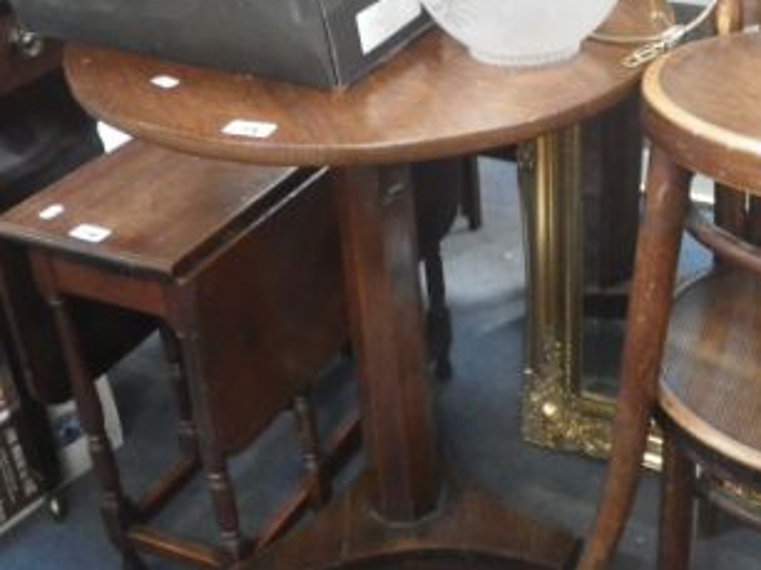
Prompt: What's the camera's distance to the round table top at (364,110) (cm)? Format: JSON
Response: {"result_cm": 163.1}

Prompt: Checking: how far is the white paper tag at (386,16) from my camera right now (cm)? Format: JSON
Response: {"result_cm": 169.9}

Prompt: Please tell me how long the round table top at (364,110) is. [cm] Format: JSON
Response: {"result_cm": 51.9}

